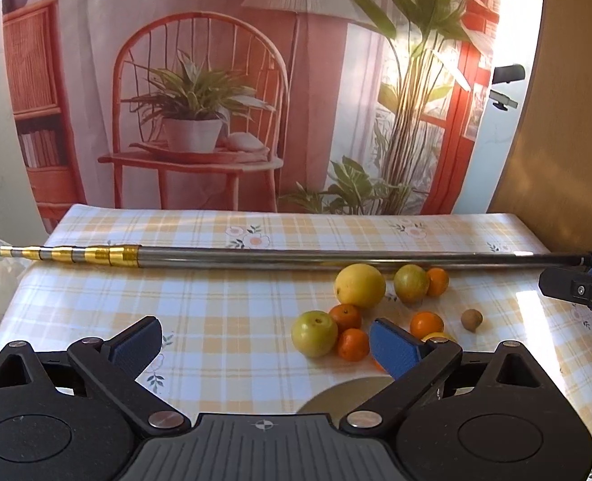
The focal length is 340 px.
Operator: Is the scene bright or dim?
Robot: Bright
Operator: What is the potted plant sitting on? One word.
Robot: Chair
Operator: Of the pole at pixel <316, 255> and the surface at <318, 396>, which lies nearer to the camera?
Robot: The surface at <318, 396>
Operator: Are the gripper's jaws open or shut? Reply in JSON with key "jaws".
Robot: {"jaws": "open"}
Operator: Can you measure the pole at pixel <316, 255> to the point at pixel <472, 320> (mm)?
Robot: 220mm
